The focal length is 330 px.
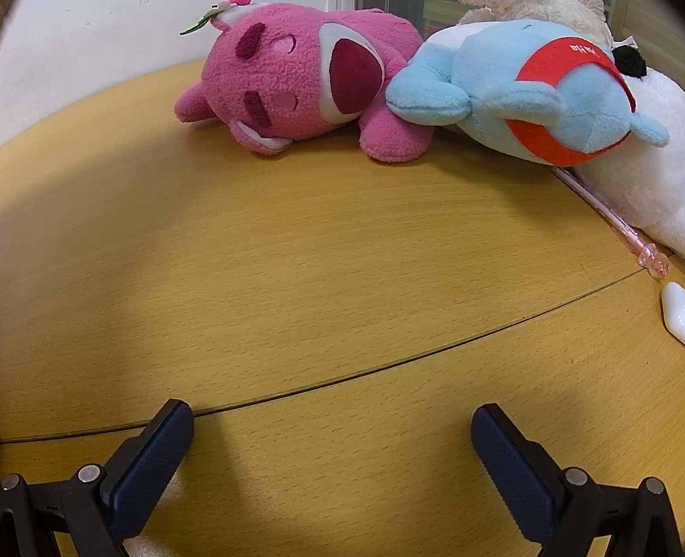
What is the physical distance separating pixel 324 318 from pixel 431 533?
0.326 feet

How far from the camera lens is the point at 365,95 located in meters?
0.21

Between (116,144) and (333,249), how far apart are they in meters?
0.29

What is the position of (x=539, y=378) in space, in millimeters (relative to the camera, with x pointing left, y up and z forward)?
(-93, -45, 130)

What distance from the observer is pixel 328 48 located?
179 mm

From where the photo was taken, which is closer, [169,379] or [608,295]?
[169,379]

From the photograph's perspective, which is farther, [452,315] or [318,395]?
[452,315]

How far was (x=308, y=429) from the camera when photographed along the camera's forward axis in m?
0.11

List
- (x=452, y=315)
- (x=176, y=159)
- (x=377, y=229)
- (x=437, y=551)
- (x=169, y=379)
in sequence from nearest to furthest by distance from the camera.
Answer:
(x=437, y=551), (x=169, y=379), (x=452, y=315), (x=377, y=229), (x=176, y=159)

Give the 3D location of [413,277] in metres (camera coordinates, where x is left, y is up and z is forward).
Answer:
(-0.035, 0.001, 0.163)

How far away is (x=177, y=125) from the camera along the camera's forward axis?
0.932 ft

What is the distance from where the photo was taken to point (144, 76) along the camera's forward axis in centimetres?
52.8

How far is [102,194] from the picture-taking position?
0.21 meters

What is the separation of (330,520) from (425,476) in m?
0.04

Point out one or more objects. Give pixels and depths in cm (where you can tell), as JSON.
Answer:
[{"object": "pink plush bear", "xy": [306, 78], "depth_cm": 18.4}, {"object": "white earbud case", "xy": [684, 314]}, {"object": "white plush", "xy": [660, 164]}, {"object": "red band", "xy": [532, 142]}, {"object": "pink pen", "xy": [612, 218]}]

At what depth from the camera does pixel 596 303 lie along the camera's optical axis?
6.37 inches

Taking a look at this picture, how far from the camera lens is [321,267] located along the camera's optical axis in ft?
0.54

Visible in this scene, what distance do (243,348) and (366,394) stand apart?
55 millimetres
